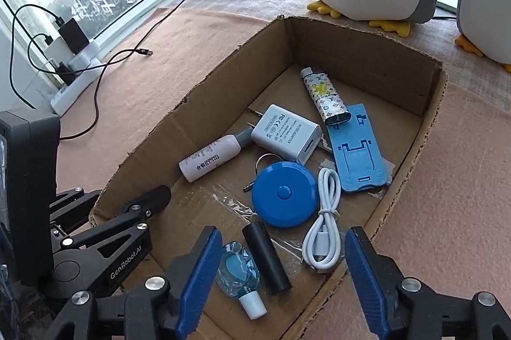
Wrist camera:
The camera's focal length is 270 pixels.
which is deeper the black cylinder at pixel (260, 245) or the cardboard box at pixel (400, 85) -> cardboard box
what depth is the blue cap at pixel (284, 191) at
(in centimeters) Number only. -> 19.5
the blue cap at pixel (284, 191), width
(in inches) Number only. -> 1.9
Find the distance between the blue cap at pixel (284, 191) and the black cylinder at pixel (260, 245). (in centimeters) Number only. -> 4.4
